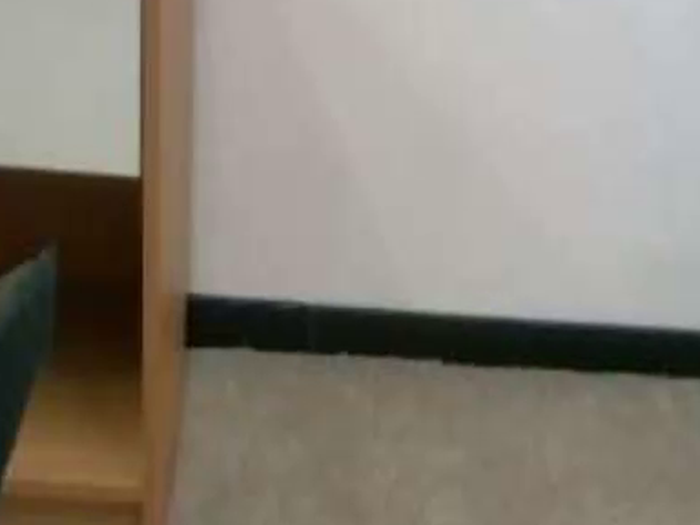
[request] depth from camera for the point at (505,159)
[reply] 103.5 cm
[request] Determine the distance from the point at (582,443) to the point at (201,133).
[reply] 50.1 cm
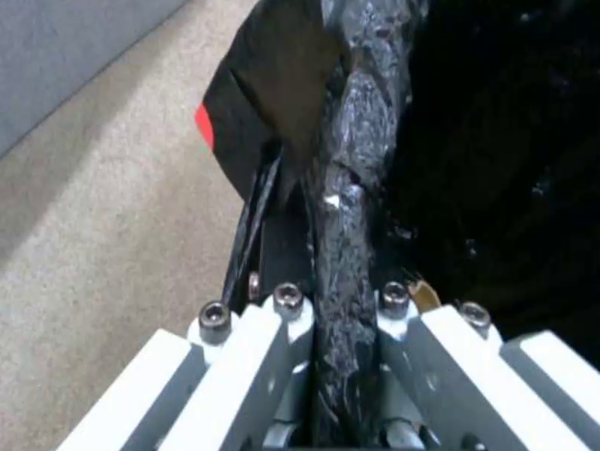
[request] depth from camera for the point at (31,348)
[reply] 38.1 cm
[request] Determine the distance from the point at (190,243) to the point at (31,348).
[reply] 18.6 cm
